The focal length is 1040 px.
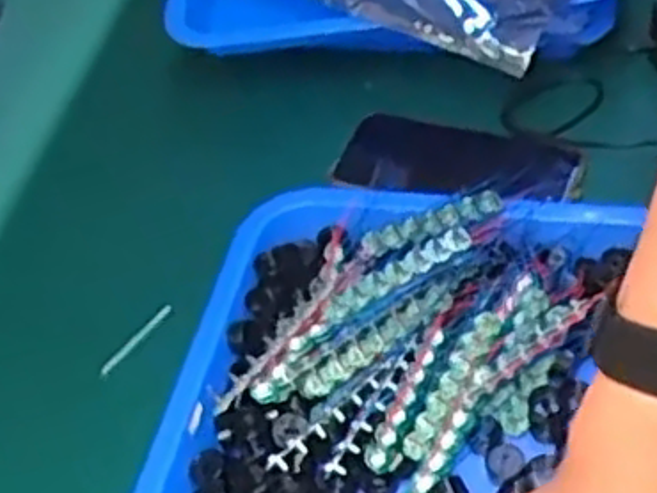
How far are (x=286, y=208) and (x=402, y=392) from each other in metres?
0.17

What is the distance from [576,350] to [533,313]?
0.114 ft

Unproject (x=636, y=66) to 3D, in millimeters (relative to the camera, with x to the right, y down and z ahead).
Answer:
(221, -129, 741)

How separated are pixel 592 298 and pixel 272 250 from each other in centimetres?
20.3

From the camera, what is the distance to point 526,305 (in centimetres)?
59.5

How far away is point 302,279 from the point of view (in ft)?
2.10

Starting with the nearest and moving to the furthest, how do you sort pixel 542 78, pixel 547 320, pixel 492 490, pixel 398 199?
pixel 492 490
pixel 547 320
pixel 398 199
pixel 542 78

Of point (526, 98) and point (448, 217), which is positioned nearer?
point (448, 217)

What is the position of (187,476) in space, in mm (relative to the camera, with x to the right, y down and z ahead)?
(-77, 125, 567)

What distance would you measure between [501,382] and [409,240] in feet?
0.34

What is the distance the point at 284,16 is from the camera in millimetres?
732

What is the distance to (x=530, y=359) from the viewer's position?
0.57m

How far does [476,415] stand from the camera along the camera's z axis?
0.56 meters

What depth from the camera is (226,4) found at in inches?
29.26

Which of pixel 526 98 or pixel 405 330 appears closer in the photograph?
pixel 405 330

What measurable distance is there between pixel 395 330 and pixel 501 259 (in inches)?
3.33

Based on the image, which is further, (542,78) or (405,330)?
(542,78)

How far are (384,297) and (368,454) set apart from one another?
0.305 feet

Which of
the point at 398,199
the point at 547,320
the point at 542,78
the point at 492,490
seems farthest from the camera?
the point at 542,78

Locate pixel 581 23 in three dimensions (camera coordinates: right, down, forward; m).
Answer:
(0.184, -0.162, 0.757)

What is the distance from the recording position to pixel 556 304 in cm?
59.2

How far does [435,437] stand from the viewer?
0.56 meters

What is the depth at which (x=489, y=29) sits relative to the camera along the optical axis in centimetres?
68.7
